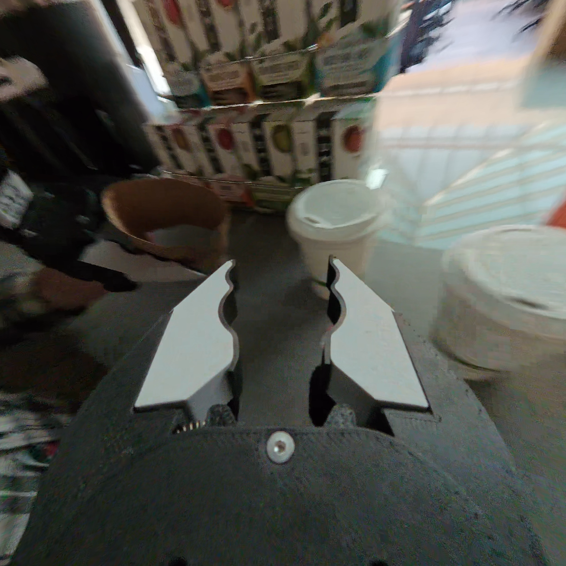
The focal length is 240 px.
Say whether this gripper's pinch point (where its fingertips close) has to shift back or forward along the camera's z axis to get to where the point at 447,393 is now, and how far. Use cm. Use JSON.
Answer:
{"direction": "back", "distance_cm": 8.8}

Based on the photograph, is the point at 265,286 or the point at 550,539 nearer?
the point at 550,539

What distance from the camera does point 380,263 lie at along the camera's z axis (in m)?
0.311

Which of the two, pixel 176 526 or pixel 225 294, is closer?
pixel 176 526

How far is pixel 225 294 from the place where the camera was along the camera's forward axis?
0.330 ft

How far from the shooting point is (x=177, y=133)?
0.378 metres

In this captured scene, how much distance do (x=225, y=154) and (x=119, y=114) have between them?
367mm

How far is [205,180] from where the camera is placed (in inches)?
16.87

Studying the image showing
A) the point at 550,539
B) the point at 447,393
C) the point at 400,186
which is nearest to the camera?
the point at 447,393

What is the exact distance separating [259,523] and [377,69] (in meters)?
0.388

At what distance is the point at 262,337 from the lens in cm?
27.7

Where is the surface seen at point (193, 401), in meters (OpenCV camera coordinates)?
(-0.023, 0.031, 0.062)

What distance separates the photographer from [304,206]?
225mm

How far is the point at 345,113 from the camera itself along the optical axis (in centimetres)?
26.2

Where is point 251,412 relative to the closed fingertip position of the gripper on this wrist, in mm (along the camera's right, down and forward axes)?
(-31, 140, 77)

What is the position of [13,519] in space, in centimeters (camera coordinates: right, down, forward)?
(-19.6, 17.2, 17.3)

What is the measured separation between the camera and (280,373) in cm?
24.8

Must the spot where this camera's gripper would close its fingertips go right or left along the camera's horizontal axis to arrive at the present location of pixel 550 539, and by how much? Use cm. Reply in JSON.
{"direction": "right", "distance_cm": 17.0}

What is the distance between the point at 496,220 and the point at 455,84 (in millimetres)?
568

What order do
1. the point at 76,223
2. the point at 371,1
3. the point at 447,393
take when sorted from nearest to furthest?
the point at 447,393 < the point at 76,223 < the point at 371,1

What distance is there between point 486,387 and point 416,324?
0.074m

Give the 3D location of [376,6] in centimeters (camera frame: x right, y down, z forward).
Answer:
(9.4, -27.8, 23.9)

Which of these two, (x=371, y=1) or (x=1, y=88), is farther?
(x=1, y=88)

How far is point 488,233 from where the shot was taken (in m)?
0.164

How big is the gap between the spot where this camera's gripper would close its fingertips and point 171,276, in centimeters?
11.9

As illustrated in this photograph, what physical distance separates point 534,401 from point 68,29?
0.840 meters

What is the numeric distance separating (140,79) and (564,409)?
5.141 feet
